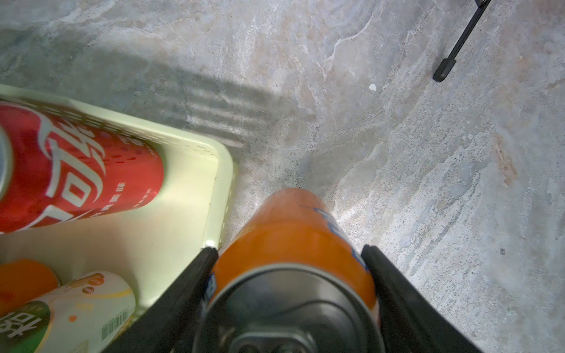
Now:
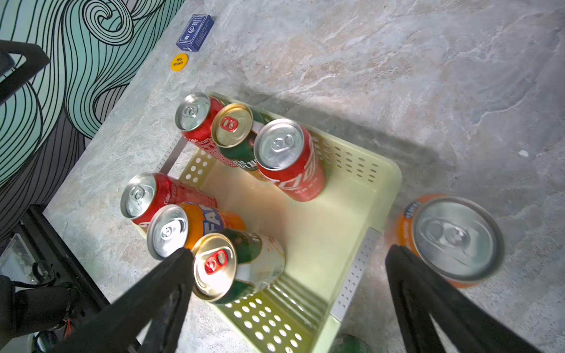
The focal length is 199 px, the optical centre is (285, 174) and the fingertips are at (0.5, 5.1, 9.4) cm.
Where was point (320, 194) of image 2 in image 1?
[163, 186]
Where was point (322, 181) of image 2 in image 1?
[157, 170]
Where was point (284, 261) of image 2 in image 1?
[134, 296]
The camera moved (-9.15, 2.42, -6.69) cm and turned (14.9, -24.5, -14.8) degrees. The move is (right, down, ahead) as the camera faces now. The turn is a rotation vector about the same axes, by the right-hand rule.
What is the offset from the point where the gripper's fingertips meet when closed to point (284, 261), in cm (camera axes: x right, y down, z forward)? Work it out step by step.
Match in image 1: (134, 296)
Lens distortion: small
Corrected for the turn = (134, 296) rotated by (-14.9, 24.5, 14.8) degrees = (198, 307)
Parallax in x = 198 - 284 = -86 px
Pixels from centre = 198 - 285 = -87 px
Depth = (focal length * move right - pixels from centre * move ahead) / parallax = (199 * (-9.15) - (-87) * (-6.69)) / (-86) = (-1820.85 - 582.03) / (-86) = -2402.88 / (-86) = 27.9 cm
Right of the camera ~ -0.2 cm
Down from the camera ~ 11.4 cm
Offset = (right, down, depth) - fingertips = (-0.2, 11.4, 27.9) - (0.5, 5.1, 9.4) = (-0.7, 6.3, 18.5) cm
Would closing now pinch that exact spot? no
